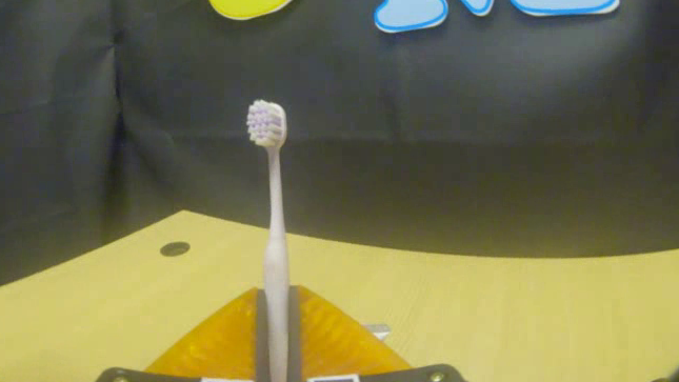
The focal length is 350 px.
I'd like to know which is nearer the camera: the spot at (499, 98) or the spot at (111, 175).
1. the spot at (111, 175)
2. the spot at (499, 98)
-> 2
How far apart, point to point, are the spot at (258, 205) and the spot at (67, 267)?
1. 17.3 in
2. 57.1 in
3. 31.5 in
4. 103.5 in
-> 1
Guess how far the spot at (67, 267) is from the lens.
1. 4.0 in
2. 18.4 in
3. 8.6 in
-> 2
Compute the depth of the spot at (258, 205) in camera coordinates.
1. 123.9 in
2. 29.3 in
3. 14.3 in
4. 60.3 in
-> 2
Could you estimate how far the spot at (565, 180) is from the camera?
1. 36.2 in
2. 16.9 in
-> 2
